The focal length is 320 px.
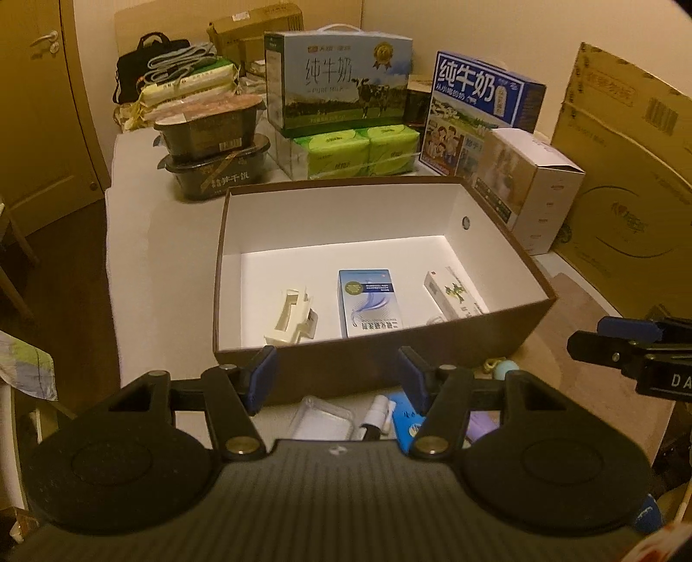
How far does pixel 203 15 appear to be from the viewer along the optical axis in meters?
1.04

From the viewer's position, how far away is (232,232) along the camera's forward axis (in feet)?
1.31

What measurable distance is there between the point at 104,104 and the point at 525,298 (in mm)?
1804

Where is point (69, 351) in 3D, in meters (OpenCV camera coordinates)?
(-0.924, 0.266, 0.804)

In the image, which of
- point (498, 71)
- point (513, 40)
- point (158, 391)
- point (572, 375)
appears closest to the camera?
point (158, 391)

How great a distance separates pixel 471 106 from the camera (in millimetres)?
539

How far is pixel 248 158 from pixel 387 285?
1.200 feet

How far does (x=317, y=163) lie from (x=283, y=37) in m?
0.24

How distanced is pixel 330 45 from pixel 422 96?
0.874 feet

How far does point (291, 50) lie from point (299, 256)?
1.152ft

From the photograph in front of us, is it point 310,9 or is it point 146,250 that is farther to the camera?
point 310,9

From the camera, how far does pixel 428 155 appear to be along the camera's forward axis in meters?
0.70

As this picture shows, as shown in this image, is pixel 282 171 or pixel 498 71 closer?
pixel 498 71

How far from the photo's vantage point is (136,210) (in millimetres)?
552

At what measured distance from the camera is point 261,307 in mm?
410

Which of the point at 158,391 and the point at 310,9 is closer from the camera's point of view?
the point at 158,391

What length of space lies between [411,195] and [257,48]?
3.715 feet

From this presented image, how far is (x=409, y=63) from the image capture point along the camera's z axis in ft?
1.81

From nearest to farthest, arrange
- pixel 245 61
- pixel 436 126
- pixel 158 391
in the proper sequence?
pixel 158 391
pixel 436 126
pixel 245 61

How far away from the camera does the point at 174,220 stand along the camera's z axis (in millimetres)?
531

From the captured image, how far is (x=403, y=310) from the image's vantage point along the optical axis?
419 millimetres

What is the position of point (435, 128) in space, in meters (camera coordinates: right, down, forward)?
(0.219, -0.325, 0.646)

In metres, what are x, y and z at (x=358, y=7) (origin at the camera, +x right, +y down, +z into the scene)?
(0.121, -1.548, 1.397)
